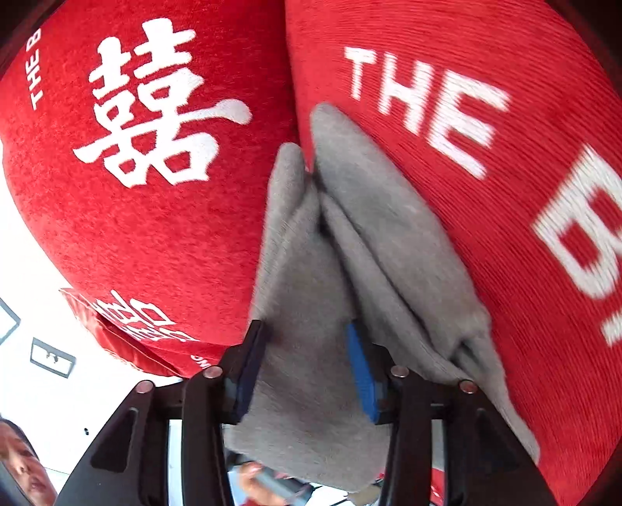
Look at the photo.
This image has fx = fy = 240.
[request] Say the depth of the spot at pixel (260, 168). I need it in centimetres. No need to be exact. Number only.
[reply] 25
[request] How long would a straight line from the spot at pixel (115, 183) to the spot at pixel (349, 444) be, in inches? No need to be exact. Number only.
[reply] 13
